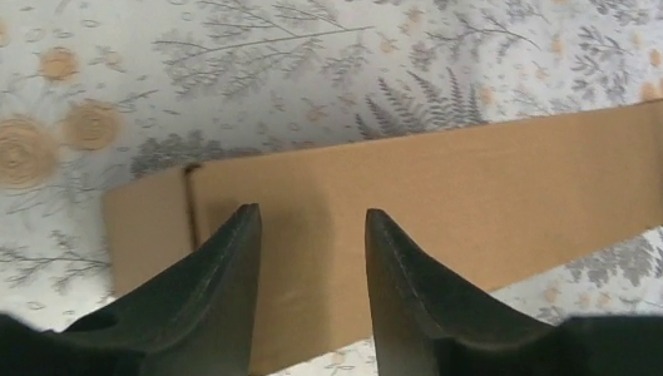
**What depth would a depth sensor at the camera report for the spot at pixel x=540, y=270 (millimeters)? A rough figure will do.**
220 mm.

**What's the range from the camera to the paper box at pixel x=493, y=182 (millimeters)? A rough figure will do.**
208 mm.

**Which is at a greater distance from the camera, the spot at pixel x=109, y=132 or the spot at pixel x=379, y=315?**
The spot at pixel x=109, y=132.

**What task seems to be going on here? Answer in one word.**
Grasping

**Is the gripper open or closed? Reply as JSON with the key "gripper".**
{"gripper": "open"}

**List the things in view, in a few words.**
Brown cardboard-like object, floral-patterned surface, dark gripper fingers

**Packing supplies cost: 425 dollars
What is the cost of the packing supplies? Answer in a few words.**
425 dollars

**closest to cam between the spot at pixel x=577, y=25 and the spot at pixel x=328, y=342?**
The spot at pixel x=328, y=342.

